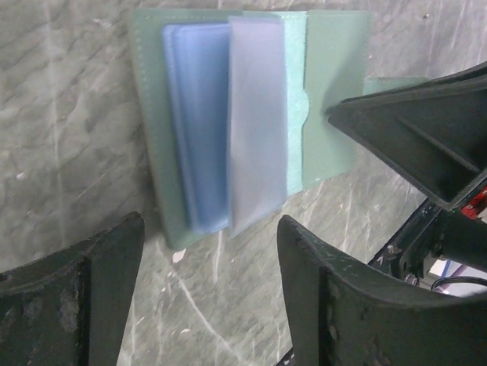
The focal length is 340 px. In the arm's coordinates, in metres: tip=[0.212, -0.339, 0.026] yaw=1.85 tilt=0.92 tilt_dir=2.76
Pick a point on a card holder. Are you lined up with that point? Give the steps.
Card holder: at (196, 42)
Spot straight below the gripper: (181, 208)
Error right in the image ≈ 0.004 m
Error up in the image ≈ 0.077 m
Image right, in the arm's axes = (cos(yaw), sin(yaw)) = (cos(1.85), sin(1.85)) = (-0.276, 0.961)
Image up, in the arm's axes = (-sin(yaw), cos(yaw)) = (-0.961, -0.276)
Move = error right × image right + error up × image up = 0.004 × (-0.276, 0.961) + 0.077 × (-0.961, -0.276) = (-0.075, -0.017) m
New position = tip + move = (0.212, -0.339) + (-0.075, -0.017) = (0.137, -0.356) m
Length of the move = √((-0.075)² + (-0.017)²) = 0.077 m
Lined up (within 0.02 m)? 0.077 ≥ 0.02, so no
